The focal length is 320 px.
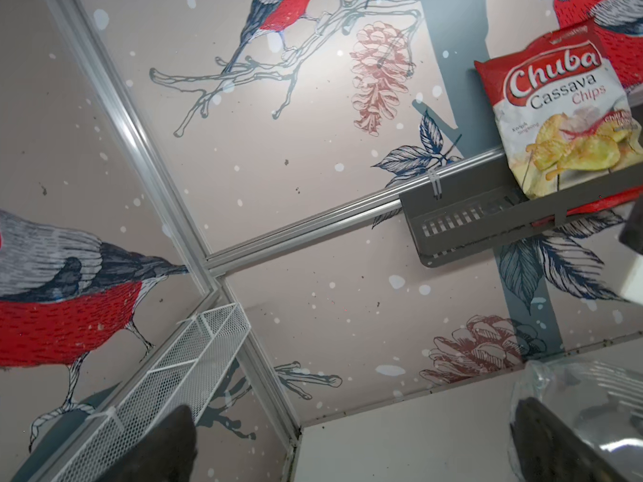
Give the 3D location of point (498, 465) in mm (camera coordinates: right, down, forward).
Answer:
(288, 340, 500)

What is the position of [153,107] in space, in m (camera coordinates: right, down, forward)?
(-0.299, -0.225, 0.599)

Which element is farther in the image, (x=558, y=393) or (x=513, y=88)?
(x=513, y=88)

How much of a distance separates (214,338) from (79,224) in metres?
0.243

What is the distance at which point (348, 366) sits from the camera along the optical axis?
0.733 metres

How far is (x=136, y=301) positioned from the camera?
526mm

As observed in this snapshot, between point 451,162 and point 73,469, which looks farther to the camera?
point 451,162

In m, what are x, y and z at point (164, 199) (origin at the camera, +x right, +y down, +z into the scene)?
(-0.288, -0.074, 0.622)

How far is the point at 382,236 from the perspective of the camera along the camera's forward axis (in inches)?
24.93

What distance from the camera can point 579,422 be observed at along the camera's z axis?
145 millimetres

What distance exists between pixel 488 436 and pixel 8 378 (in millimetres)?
669

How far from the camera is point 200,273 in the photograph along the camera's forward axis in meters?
0.657

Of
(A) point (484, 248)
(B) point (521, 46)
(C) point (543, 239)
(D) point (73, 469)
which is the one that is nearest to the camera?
(D) point (73, 469)

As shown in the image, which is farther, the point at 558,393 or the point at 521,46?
the point at 521,46

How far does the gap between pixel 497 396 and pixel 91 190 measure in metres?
0.779

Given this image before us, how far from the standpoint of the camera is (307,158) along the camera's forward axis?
0.600 meters

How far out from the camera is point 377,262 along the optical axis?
650mm

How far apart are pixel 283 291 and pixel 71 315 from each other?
35.0 centimetres

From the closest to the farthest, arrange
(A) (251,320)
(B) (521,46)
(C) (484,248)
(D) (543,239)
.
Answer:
(C) (484,248)
(B) (521,46)
(D) (543,239)
(A) (251,320)

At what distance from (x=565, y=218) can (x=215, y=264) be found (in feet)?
1.968

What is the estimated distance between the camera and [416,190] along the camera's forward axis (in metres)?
0.539

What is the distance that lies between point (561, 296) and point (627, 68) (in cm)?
39.9

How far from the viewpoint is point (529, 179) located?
45.6cm
